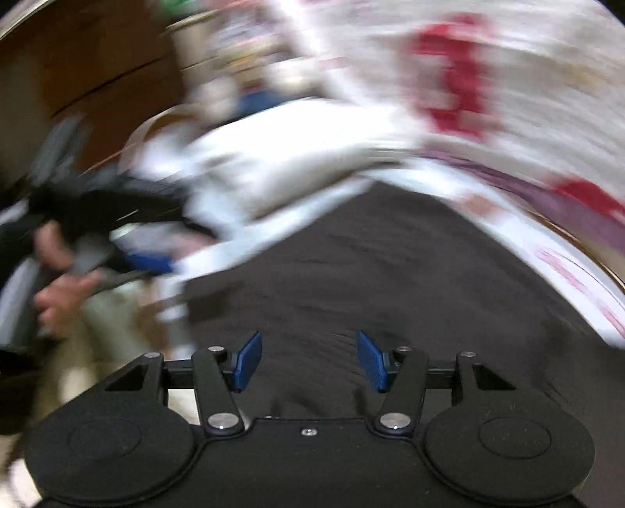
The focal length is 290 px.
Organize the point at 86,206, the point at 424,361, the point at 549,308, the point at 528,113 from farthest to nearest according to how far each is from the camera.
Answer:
1. the point at 528,113
2. the point at 549,308
3. the point at 86,206
4. the point at 424,361

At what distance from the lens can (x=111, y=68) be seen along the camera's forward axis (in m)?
0.427

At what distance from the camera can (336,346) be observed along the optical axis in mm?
259

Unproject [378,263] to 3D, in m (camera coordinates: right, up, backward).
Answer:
(0.077, 0.013, -0.316)

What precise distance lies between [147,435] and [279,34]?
3.098 feet

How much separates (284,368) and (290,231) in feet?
0.611

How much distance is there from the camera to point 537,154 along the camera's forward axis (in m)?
0.315

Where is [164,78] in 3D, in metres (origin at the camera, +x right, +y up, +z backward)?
(-0.343, 0.470, -0.523)

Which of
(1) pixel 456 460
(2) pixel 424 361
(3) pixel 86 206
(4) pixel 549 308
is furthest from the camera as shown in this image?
(4) pixel 549 308

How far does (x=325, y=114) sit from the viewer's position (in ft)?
1.481

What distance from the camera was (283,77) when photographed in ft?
2.009

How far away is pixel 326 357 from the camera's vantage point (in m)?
0.252

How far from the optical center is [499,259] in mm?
288

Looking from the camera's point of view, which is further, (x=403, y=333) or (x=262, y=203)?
(x=262, y=203)

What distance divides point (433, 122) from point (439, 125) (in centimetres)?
1.5

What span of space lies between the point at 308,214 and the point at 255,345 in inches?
11.89

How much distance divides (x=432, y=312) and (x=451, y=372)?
0.202 metres

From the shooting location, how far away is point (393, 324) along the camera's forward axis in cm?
27.1

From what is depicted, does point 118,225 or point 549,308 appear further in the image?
point 549,308

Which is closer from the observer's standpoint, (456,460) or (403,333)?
(456,460)

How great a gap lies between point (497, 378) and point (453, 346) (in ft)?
0.643

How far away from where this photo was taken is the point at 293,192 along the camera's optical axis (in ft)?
1.340

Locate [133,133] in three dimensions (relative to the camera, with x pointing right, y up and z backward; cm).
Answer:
(-43.2, 35.2, -57.0)
